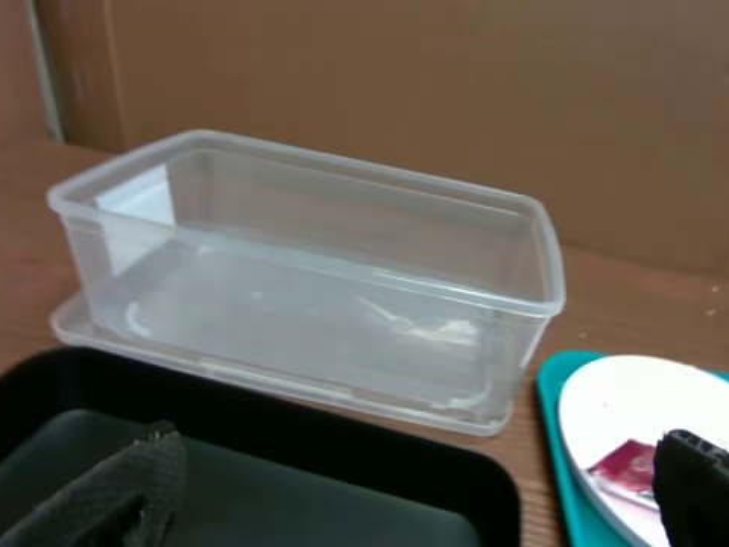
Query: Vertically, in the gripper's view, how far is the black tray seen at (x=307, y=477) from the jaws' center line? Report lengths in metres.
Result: down by 0.148
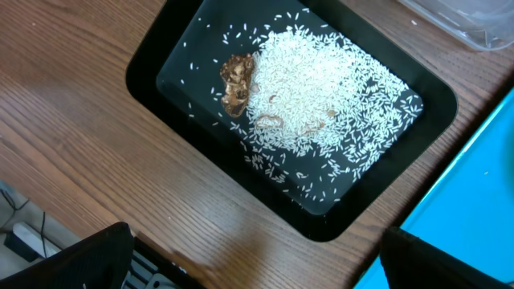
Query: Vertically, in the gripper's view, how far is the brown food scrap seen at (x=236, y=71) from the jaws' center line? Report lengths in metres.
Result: up by 0.025
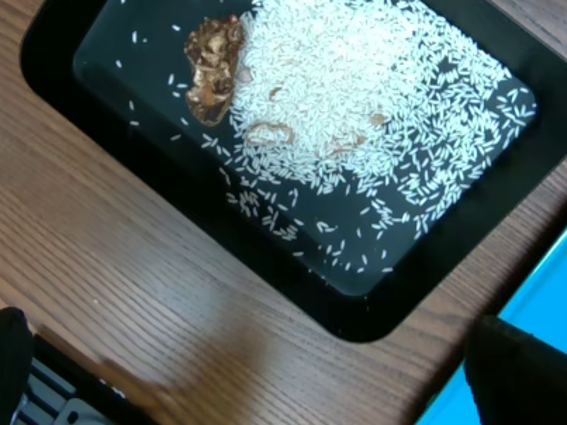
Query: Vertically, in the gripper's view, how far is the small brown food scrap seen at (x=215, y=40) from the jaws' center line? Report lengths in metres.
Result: up by 0.027
